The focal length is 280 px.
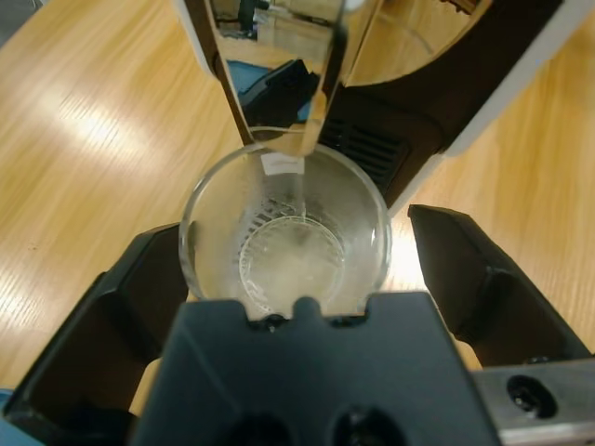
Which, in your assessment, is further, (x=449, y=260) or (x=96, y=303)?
(x=449, y=260)

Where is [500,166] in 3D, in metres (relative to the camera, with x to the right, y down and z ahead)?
(0.161, -0.060, 0.224)

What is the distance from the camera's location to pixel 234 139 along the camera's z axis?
229 millimetres

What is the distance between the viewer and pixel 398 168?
11.3 cm

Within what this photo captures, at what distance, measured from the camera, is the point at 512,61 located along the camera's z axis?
0.203 ft

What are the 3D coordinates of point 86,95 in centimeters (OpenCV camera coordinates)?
(-19.4, -13.1, 24.4)

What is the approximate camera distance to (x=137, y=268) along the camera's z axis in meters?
0.08

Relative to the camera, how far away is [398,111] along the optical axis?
88 mm

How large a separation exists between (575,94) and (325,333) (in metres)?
0.35

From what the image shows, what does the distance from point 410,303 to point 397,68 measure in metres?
0.05

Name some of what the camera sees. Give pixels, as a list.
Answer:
- glass (285, 232)

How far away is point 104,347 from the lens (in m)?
0.07

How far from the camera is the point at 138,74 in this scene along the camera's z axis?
0.25 meters

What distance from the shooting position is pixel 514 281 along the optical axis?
71 millimetres

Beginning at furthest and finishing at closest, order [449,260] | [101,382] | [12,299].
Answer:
[12,299] > [449,260] > [101,382]

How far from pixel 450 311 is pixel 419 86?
0.07 metres

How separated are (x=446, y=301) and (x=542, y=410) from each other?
48 mm

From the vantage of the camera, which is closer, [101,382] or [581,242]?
[101,382]
